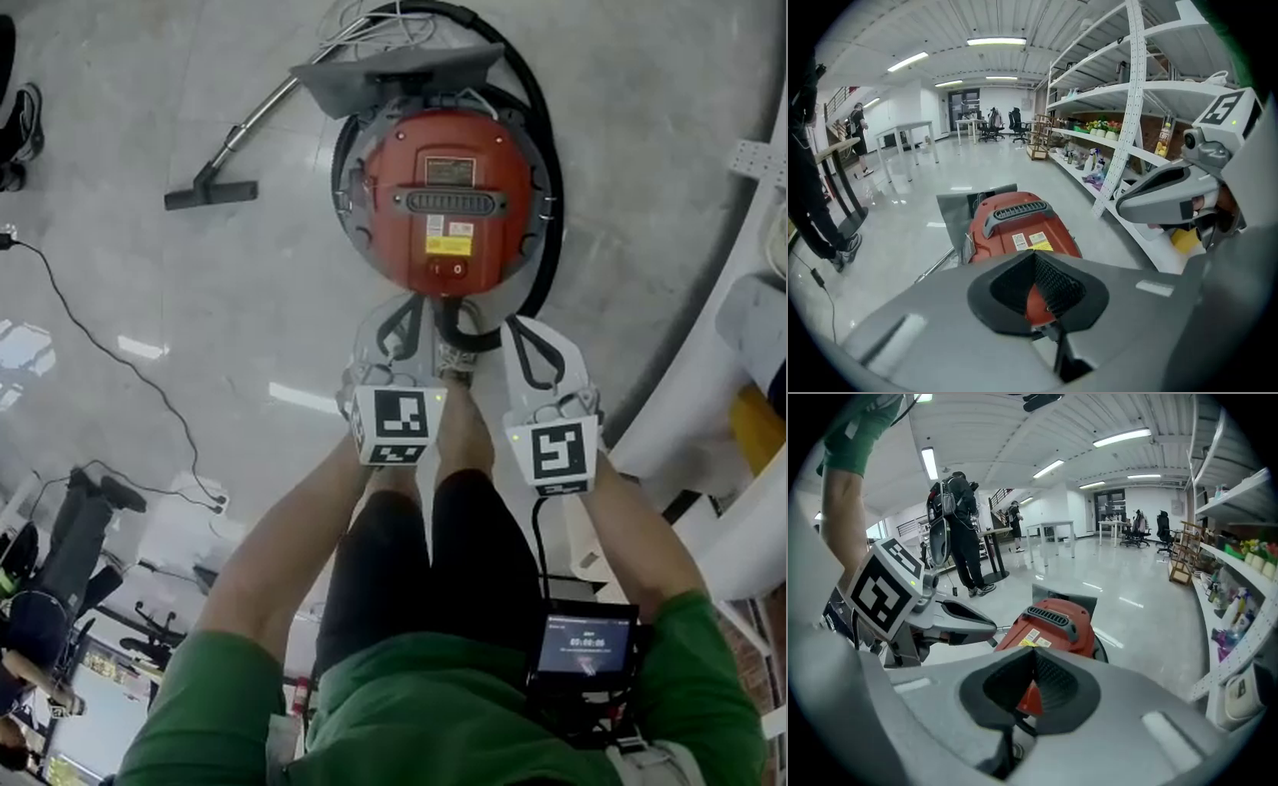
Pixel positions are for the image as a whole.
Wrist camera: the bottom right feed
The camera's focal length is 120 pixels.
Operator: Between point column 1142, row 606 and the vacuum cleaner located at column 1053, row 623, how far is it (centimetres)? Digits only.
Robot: 106.6
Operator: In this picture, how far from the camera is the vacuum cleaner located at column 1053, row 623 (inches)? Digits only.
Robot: 8.9
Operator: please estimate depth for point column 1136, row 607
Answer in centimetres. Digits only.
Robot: 80.3
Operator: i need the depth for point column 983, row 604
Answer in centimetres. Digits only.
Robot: 121.9
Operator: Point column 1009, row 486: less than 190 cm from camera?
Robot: no
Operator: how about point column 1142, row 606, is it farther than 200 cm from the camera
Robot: no
